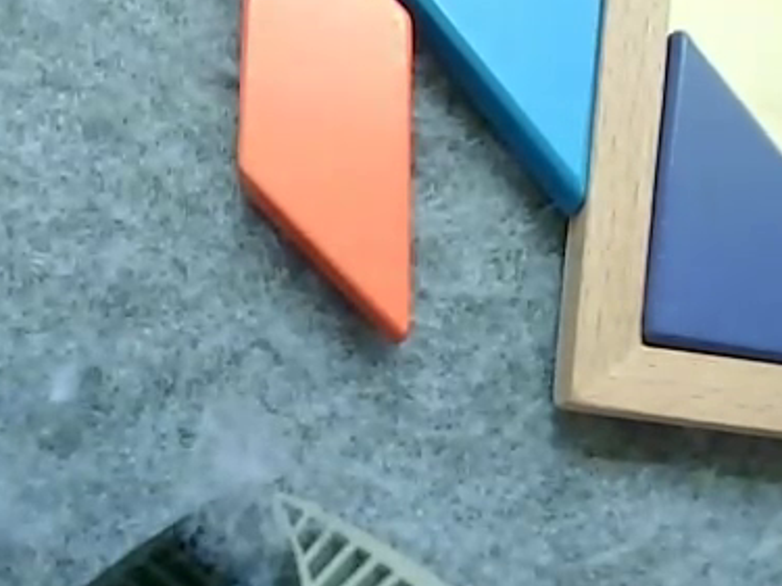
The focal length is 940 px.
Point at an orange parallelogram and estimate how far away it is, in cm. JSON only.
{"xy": [326, 38], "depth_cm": 13.7}
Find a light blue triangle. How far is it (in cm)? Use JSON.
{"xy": [516, 42], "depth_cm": 13.9}
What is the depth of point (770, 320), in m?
0.13
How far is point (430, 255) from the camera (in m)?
0.14
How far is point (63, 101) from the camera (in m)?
0.14
